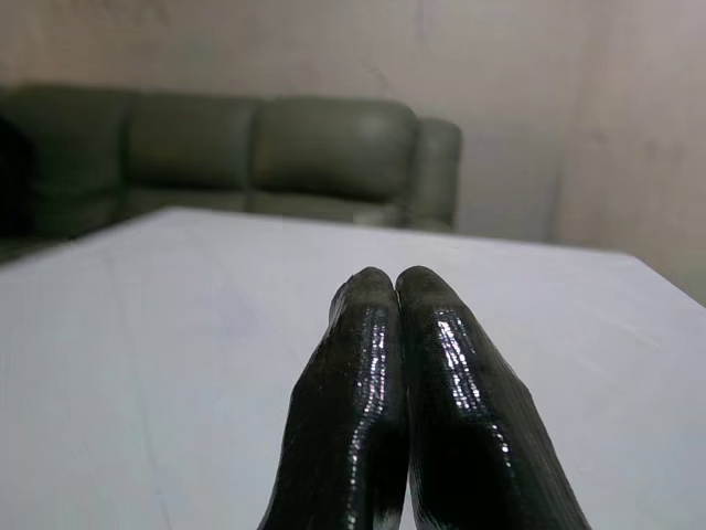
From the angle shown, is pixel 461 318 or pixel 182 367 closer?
pixel 461 318

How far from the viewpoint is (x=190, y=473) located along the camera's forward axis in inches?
8.57

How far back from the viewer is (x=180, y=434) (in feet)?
0.797

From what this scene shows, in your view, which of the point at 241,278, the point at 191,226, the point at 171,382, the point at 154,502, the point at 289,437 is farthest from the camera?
the point at 191,226

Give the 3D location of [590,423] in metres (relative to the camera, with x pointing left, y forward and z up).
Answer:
(-0.148, 0.275, -0.102)

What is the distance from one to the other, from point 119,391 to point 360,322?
0.859 feet

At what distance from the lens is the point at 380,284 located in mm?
84

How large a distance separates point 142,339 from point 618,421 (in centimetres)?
33.3

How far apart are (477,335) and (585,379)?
310 mm

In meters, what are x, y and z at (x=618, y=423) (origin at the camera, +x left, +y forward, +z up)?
(-0.166, 0.277, -0.103)

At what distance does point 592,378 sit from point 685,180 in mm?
682

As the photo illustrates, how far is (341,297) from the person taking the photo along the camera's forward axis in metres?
0.082

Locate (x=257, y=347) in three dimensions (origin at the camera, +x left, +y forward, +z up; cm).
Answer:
(7.1, 33.8, -6.7)

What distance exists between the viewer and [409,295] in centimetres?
8.1

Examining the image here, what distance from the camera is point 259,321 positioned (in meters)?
0.379

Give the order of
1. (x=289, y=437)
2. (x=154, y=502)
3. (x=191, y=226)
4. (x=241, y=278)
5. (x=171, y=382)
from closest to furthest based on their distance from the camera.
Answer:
(x=289, y=437) → (x=154, y=502) → (x=171, y=382) → (x=241, y=278) → (x=191, y=226)

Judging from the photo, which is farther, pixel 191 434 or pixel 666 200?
pixel 666 200

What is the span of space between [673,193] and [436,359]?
3.230ft

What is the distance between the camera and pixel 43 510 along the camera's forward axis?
0.193 metres

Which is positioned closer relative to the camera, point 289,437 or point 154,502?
point 289,437

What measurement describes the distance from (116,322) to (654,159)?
101.9 cm

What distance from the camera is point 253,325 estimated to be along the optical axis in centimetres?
37.4

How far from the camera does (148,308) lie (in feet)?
1.285
